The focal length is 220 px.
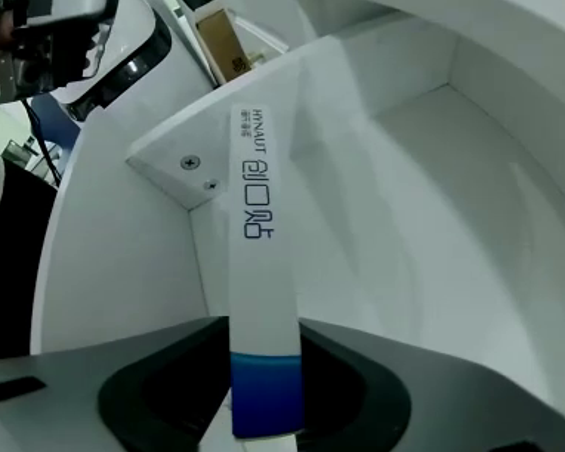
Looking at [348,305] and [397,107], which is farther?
[397,107]

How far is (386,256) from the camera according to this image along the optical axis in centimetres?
13.8

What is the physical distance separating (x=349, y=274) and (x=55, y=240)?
0.156m

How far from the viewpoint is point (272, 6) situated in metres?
0.151

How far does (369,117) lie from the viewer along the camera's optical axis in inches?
6.86

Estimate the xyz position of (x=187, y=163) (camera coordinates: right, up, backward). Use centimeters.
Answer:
(-7.0, 4.6, -15.1)

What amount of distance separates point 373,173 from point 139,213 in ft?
0.545

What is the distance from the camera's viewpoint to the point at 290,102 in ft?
0.460

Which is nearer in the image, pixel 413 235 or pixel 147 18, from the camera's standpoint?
pixel 413 235

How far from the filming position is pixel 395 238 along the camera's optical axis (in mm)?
140

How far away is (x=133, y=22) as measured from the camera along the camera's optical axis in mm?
564

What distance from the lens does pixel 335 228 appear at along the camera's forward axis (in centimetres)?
15.4

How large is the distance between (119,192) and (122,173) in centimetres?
1.8

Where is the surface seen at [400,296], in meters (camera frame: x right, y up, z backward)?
(0.071, -0.043, -0.128)

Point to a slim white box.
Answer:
[262,262]

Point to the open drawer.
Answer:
[479, 217]

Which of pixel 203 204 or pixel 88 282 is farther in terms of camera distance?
pixel 203 204

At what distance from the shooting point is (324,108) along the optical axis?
0.504ft

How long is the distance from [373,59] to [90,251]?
207 mm
